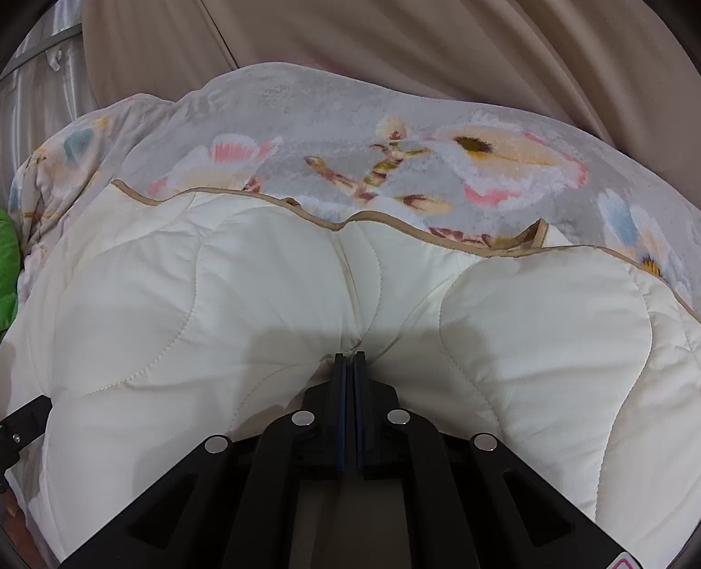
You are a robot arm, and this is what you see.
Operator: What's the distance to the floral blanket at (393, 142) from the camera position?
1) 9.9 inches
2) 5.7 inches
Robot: 1) 9.9 inches
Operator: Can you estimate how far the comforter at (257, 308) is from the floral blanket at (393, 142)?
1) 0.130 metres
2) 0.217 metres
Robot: 2) 0.217 metres
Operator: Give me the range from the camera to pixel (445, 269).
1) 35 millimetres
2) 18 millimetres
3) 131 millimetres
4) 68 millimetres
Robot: 3) 131 millimetres
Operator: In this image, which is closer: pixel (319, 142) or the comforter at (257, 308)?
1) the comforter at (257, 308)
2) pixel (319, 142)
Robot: 1) the comforter at (257, 308)
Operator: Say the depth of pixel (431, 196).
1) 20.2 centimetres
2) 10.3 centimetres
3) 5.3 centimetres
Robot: 1) 20.2 centimetres
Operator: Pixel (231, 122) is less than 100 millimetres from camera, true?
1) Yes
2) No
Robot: 2) No
